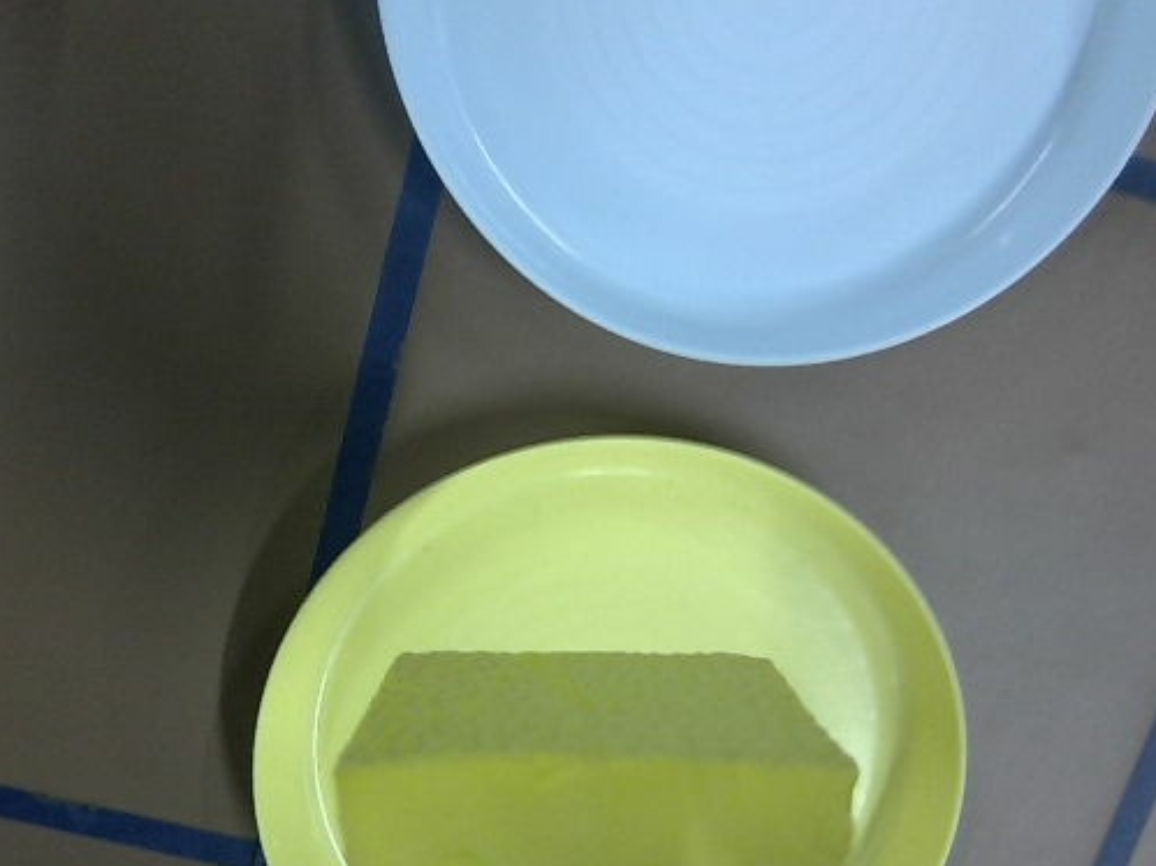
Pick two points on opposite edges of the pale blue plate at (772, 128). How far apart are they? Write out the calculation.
Real size ≈ 17.6 cm
Edge pixels: (427, 153), (1131, 153)
Apparent size = 1131 - 427 = 704 px
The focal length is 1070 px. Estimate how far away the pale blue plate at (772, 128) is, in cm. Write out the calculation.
Distance = focal length · real size / apparent size = 1070 · 17.6 / 704 = 26.8 cm
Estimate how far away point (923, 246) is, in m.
0.281
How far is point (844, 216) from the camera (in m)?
0.279
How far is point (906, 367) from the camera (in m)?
0.295
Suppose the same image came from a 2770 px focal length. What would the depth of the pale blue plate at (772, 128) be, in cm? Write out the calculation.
Distance = focal length · real size / apparent size = 2770 · 17.6 / 704 = 69.3 cm
